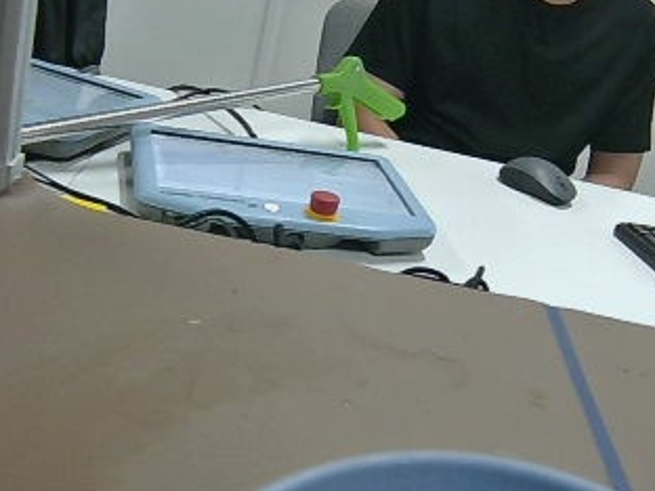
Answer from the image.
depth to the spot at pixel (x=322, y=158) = 1104 mm
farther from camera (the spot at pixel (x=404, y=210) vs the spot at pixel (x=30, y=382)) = the spot at pixel (x=404, y=210)
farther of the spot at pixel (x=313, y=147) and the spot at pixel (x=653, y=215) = the spot at pixel (x=653, y=215)
